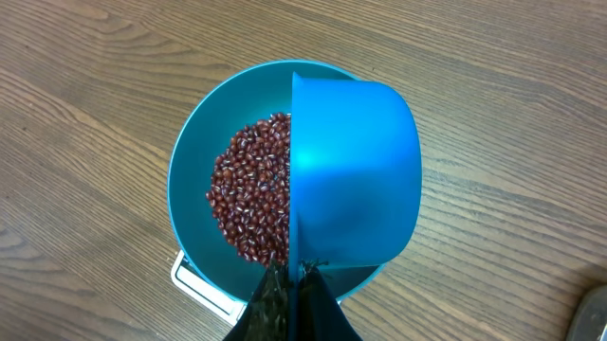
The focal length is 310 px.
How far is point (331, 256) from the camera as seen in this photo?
0.361 ft

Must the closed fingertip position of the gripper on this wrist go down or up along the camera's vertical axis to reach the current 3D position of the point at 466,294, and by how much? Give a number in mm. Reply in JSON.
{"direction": "down", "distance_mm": 73}

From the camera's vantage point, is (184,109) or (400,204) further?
(184,109)

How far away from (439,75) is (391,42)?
5.9cm

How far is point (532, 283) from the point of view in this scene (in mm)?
255

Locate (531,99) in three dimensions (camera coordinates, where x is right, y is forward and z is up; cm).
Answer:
(21.2, 28.0, 6.4)

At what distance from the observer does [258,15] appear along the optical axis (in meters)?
0.344

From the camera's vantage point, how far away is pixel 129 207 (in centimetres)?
33.1

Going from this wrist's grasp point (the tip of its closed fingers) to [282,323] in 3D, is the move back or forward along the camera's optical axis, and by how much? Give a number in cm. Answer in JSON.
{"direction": "back", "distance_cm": 3.5}

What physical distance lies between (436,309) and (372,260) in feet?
0.644

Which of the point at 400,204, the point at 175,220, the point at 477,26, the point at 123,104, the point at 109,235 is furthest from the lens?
the point at 123,104

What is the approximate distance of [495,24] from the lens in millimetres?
297

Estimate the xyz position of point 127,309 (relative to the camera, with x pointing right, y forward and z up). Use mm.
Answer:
(-178, 313, -144)

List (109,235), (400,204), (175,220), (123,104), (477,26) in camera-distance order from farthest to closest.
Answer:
(123,104)
(109,235)
(477,26)
(175,220)
(400,204)

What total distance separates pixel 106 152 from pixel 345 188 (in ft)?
1.122

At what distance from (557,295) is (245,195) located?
26.9 centimetres

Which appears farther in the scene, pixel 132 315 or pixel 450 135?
pixel 132 315

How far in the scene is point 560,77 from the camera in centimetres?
27.9

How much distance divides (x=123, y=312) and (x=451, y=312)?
316 millimetres

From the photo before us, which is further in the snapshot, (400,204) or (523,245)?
(523,245)

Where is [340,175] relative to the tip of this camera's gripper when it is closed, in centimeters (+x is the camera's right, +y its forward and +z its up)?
(1.3, 0.5, 3.3)

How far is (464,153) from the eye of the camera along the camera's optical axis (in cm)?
28.2

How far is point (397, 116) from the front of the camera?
10.8cm

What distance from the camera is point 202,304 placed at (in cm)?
30.0

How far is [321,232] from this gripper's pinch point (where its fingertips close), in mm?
18

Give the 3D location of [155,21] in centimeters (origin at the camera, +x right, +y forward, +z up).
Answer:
(-17.6, 36.7, 17.8)

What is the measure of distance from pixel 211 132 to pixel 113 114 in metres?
0.189
